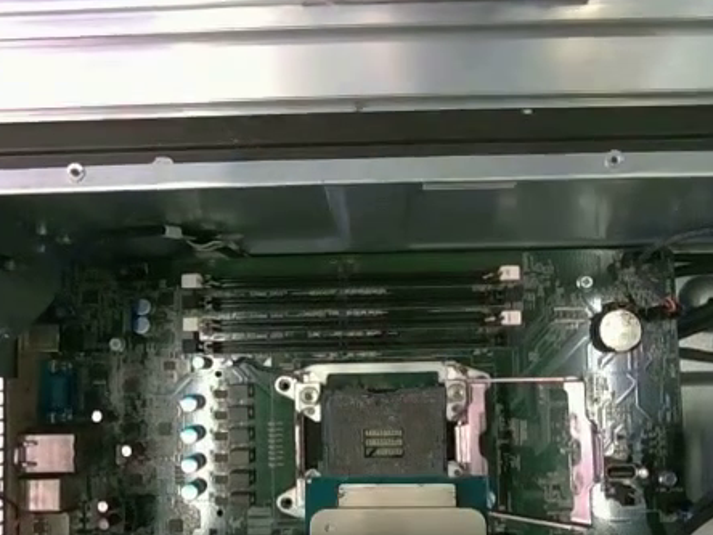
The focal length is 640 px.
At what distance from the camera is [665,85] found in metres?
0.344

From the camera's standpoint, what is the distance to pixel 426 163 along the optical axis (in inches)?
6.50

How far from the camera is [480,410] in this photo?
29.2 cm

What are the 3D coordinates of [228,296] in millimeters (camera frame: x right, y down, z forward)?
(-62, 14, 309)

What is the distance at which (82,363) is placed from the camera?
30.8 centimetres

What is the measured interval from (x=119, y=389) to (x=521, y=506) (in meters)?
0.201

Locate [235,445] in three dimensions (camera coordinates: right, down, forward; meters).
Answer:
(-0.057, 0.084, 0.296)

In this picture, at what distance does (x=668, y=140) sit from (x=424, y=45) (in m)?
0.212

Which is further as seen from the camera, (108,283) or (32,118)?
(32,118)

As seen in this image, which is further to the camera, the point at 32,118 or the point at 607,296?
the point at 32,118

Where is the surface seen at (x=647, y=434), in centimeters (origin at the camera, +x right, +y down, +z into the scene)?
(13.9, 8.0, 29.7)

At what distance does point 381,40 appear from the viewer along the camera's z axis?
354 millimetres

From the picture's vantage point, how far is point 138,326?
0.302m

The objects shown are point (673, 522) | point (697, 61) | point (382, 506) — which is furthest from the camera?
point (697, 61)

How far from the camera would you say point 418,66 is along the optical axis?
35.2 cm

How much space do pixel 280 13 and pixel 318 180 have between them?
0.744 feet

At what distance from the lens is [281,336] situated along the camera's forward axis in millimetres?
307

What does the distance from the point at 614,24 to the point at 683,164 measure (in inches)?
8.68

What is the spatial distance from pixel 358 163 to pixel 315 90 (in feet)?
0.652

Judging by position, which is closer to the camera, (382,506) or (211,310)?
(382,506)

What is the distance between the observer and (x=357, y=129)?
0.166m

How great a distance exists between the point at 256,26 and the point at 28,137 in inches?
8.43

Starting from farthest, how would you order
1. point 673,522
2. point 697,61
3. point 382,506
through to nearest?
point 697,61 > point 673,522 > point 382,506
